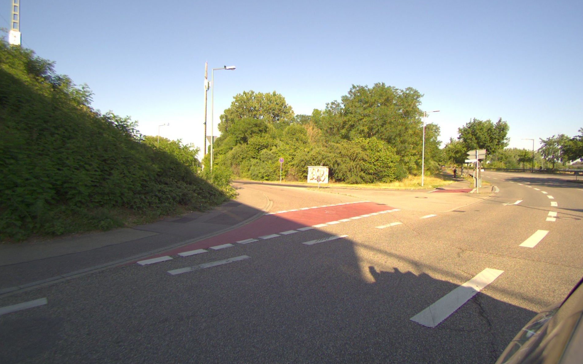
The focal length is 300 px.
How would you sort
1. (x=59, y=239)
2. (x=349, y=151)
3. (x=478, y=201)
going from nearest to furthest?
(x=59, y=239)
(x=478, y=201)
(x=349, y=151)

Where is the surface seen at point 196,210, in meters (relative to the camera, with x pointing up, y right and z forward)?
(-0.98, -3.41, 10.93)

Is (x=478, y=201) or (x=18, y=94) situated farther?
(x=478, y=201)

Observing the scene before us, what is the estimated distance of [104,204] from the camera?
26.1ft

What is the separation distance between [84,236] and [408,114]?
157 ft

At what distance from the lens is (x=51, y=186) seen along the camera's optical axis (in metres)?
7.26

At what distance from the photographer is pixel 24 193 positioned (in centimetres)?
632

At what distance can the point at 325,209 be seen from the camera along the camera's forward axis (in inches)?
485

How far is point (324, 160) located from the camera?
36.6 meters

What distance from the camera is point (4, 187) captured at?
6.36m

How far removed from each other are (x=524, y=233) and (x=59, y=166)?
12051 millimetres

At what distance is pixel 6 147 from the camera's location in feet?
23.2

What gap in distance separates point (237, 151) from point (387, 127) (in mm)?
22655

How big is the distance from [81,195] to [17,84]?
5.85 metres

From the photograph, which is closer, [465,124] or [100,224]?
[100,224]

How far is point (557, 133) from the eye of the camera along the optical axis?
72.6 meters

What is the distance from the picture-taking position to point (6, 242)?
5761 millimetres

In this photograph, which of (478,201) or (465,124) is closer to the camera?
(478,201)

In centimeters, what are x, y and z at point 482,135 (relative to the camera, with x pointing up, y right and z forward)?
(538, 2282, 3646)

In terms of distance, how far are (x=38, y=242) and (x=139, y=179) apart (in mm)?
4150

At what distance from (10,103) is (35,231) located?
5.17 metres

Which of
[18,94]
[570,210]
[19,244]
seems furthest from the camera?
[570,210]

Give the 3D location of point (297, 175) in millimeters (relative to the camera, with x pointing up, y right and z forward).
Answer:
(832, 855, 40519)
